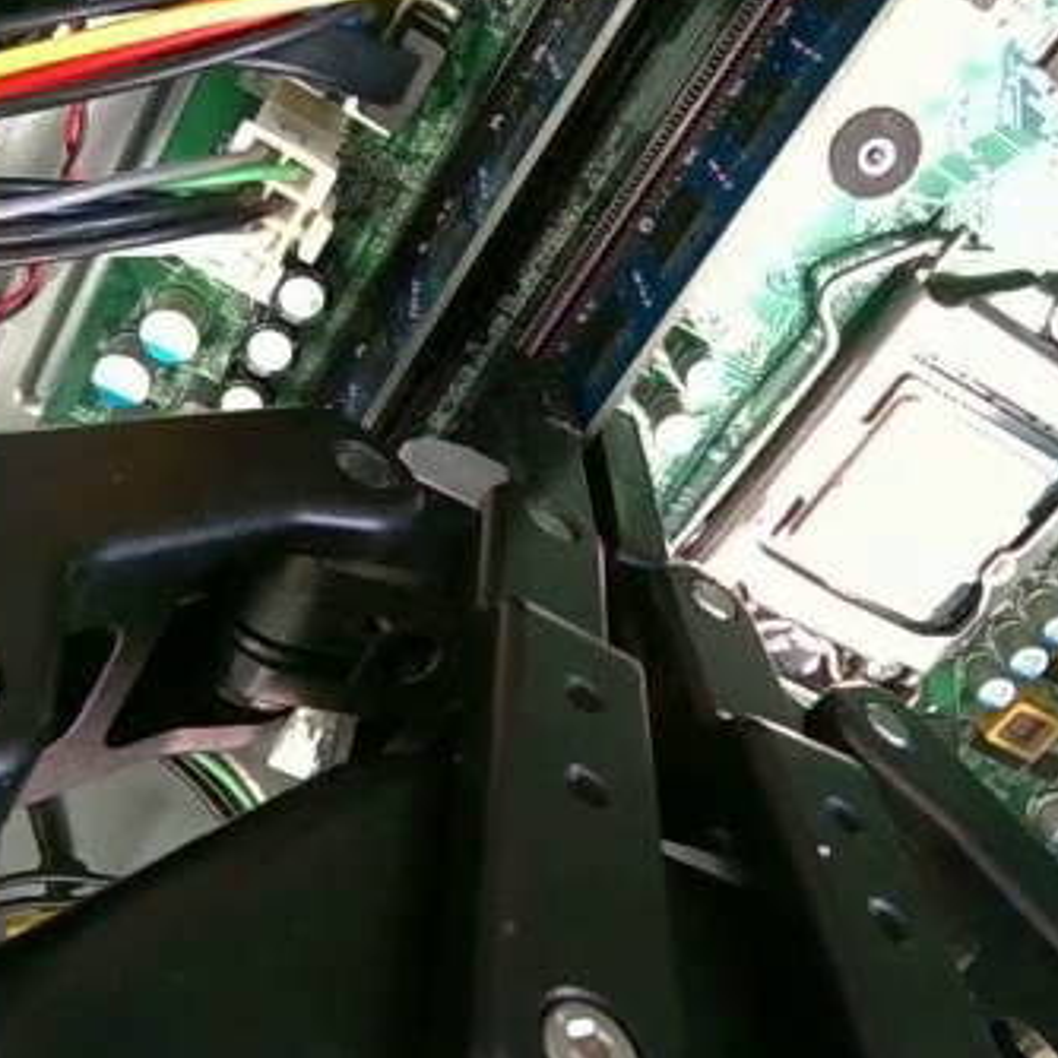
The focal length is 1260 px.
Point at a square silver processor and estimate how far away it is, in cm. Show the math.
Pixel: (951, 448)
Opposite edges: (815, 632), (1037, 335)
Size in the image = √((1037 − 815)² + (632 − 335)²) = 371 px
Physical size ≈ 5.5 cm
Distance from the camera = focal length × physical size ÷ size in the image = 1260 × 5.5 ÷ 371 = 18.7 cm
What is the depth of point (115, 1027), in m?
0.063
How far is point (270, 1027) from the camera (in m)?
0.067
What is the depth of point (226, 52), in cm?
11.0
